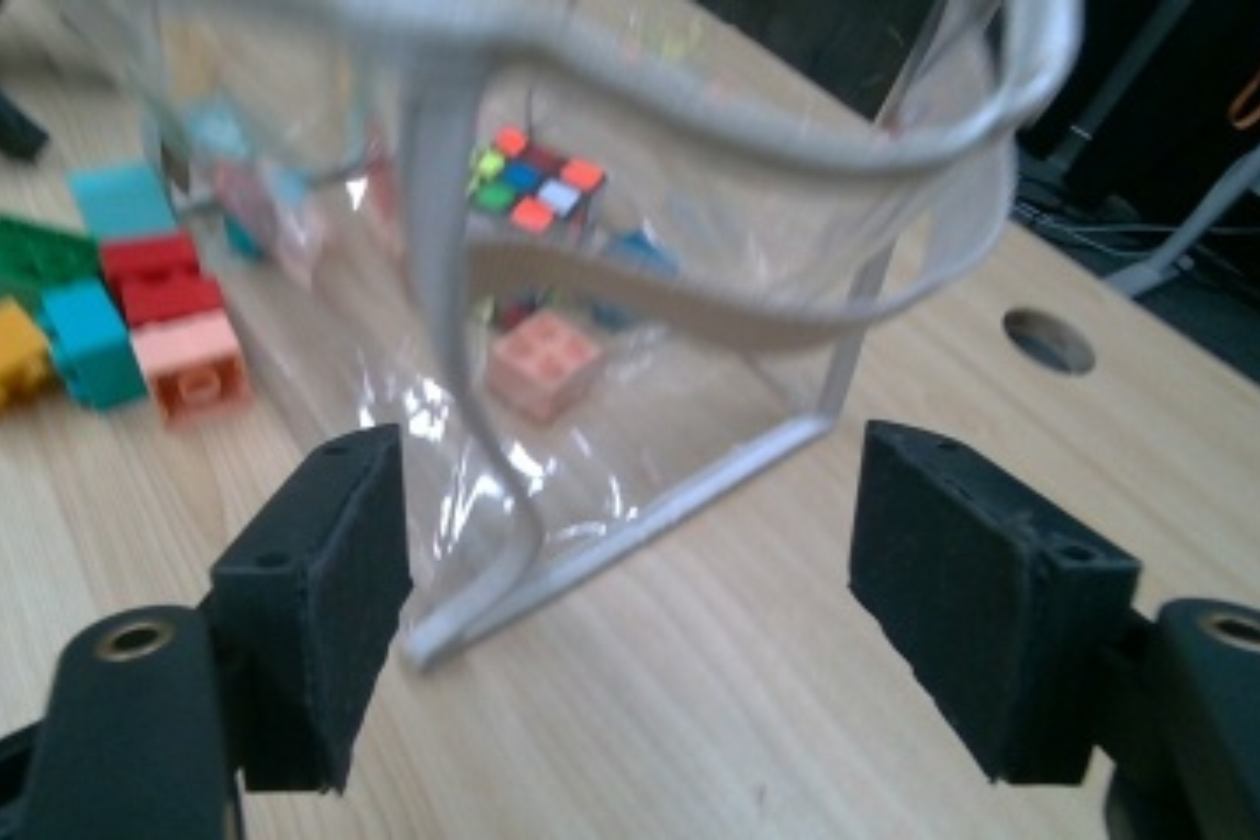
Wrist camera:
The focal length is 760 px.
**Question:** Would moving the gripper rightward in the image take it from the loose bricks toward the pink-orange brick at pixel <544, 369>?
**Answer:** yes

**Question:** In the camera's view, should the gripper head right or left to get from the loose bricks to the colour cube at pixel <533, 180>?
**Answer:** right

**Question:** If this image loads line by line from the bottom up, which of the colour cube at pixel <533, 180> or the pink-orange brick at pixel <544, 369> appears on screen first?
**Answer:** the pink-orange brick

